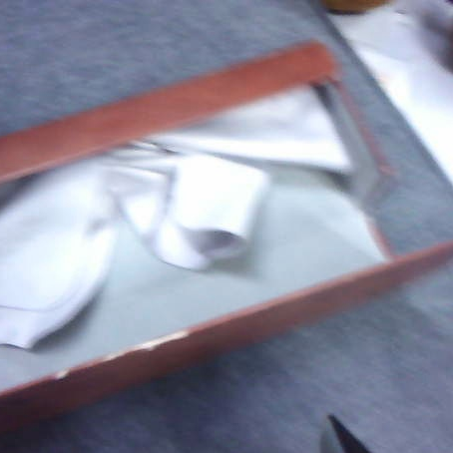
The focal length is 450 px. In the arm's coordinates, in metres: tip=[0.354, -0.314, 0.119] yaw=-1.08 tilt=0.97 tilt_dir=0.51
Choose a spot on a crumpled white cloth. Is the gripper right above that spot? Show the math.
Crumpled white cloth: pixel (71, 239)
Spot straight below the gripper: (165, 440)
Offset right in the picture: about -0.035 m
Offset up in the picture: about 0.063 m
Picture right, in the arm's axes = (cos(yaw), sin(yaw)) = (cos(-1.08), sin(-1.08)) = (0.471, -0.882)
Picture up, in the arm's axes = (-sin(yaw), cos(yaw)) = (0.882, 0.471)
Move = offset right * picture right + offset up * picture up = -0.035 * (0.471, -0.882) + 0.063 * (0.882, 0.471) = (0.039, 0.061) m
Target = tip + move = (0.354, -0.314) + (0.039, 0.061) = (0.393, -0.253) m
Length of the move = sqrt(0.039^2 + 0.061^2) = 0.072 m
Lined up (within 0.02 m)? 0.072 >= 0.02, so no
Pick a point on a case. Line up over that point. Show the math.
Case: pixel (113, 114)
Spot straight below the gripper: (165, 440)
Offset right in the picture: about -0.020 m
Offset up in the picture: about 0.099 m
Picture right, in the arm's axes = (cos(yaw), sin(yaw)) = (cos(-1.08), sin(-1.08)) = (0.471, -0.882)
Picture up, in the arm's axes = (-sin(yaw), cos(yaw)) = (0.882, 0.471)
Move = offset right * picture right + offset up * picture up = -0.020 * (0.471, -0.882) + 0.099 * (0.882, 0.471) = (0.078, 0.064) m
Target = tip + move = (0.354, -0.314) + (0.078, 0.064) = (0.432, -0.250) m
Length of the move = sqrt(0.078^2 + 0.064^2) = 0.101 m
Lined up to begin with (within 0.02 m)? 0.101 >= 0.02, so no
